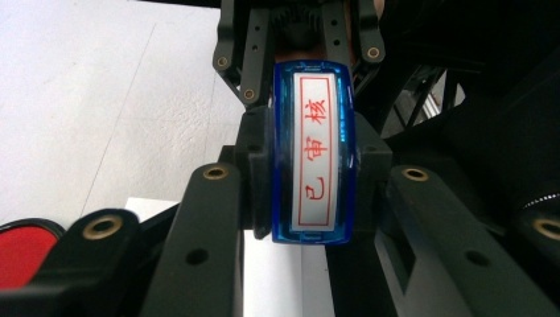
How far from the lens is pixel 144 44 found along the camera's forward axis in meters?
0.37

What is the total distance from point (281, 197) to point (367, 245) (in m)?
0.19

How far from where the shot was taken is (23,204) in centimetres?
22.8

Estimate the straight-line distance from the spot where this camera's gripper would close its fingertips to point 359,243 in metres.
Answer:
0.17

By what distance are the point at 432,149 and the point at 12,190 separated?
417 mm

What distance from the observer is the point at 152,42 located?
0.38 m

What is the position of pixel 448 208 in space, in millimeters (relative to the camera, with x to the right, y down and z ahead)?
(39, 11, 66)

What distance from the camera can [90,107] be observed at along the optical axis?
11.67 inches

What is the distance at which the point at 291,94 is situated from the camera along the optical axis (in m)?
0.09

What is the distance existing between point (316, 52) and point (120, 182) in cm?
19.9

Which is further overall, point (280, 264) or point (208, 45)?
point (208, 45)

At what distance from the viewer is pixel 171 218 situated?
0.08 metres

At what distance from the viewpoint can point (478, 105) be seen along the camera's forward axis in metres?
0.31

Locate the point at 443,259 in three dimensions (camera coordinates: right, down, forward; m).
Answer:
(0.029, 0.018, 0.051)

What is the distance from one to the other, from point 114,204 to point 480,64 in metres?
0.42

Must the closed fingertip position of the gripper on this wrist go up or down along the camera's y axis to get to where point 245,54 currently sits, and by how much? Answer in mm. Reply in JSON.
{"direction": "up", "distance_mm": 46}

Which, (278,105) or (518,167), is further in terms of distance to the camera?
(518,167)

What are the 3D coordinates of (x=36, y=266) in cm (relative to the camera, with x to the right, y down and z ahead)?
(-16.5, 7.3, 19.3)

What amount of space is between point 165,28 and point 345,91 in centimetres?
39.4

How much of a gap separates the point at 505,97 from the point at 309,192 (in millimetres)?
297

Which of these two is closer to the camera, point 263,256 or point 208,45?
point 263,256

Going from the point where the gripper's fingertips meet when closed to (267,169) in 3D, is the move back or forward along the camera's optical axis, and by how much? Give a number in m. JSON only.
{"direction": "back", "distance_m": 0.023}

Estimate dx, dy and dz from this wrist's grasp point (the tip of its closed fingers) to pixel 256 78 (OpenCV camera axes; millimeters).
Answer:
(-16, -33, 27)

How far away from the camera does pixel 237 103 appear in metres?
0.33

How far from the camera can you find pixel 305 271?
9.02 inches

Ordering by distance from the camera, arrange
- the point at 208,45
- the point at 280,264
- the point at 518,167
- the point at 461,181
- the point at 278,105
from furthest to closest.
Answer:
the point at 208,45 → the point at 461,181 → the point at 518,167 → the point at 280,264 → the point at 278,105

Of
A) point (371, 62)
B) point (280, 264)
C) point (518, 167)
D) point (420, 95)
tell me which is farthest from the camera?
point (420, 95)
